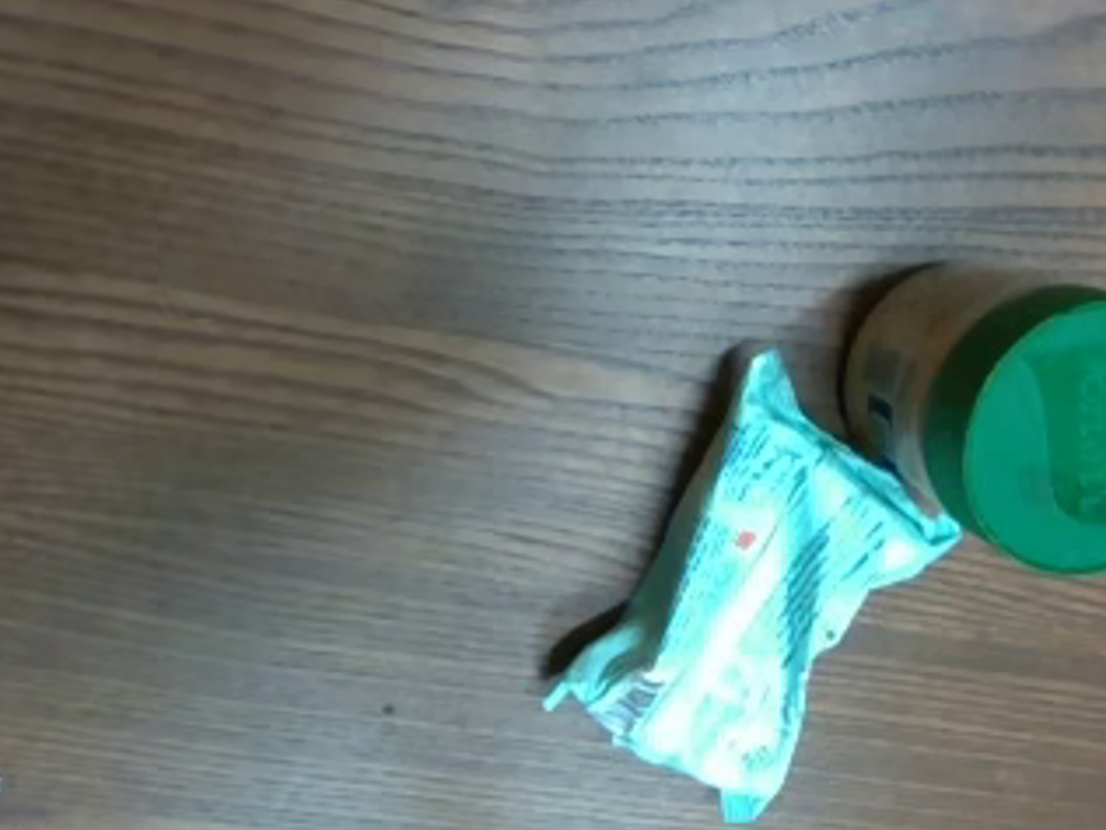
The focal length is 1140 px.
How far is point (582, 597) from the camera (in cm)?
34.4
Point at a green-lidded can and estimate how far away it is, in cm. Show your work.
Location: (1037, 400)
Endpoints: (973, 529), (1094, 288)
Size in the image = √((1094 - 973)² + (529 - 288)²) = 270 px
Real size ≈ 6.0 cm
Depth = focal length × real size / size in the image = 1140 × 6.0 / 270 = 25.3 cm
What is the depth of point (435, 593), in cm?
33.9
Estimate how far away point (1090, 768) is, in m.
0.39
